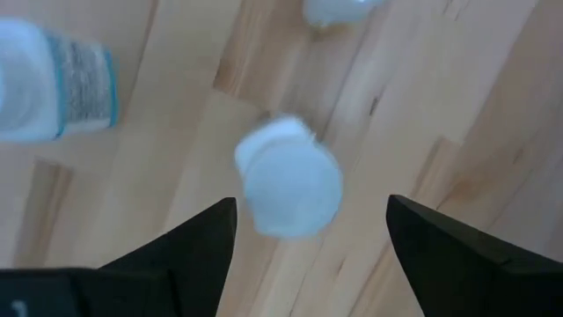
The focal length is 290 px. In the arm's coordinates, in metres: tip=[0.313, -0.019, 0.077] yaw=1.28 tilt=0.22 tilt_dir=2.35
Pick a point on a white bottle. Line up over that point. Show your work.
White bottle: at (57, 78)
Spot straight below the gripper: (311, 205)
Gap right in the picture: about -0.104 m
Gap up in the picture: about 0.050 m
Picture right, in the arm's axes = (cos(yaw), sin(yaw)) = (cos(1.28), sin(1.28)) = (0.287, 0.958)
Picture up, in the arm's axes = (-sin(yaw), cos(yaw)) = (-0.958, 0.287)
Move = gap right * picture right + gap up * picture up = -0.104 * (0.287, 0.958) + 0.050 * (-0.958, 0.287) = (-0.078, -0.085) m
New position = tip + move = (0.313, -0.019) + (-0.078, -0.085) = (0.235, -0.104) m
Distance to move = sqrt((-0.078)^2 + (-0.085)^2) = 0.115 m
Lined up to begin with (within 0.02 m)? 0.115 >= 0.02, so no
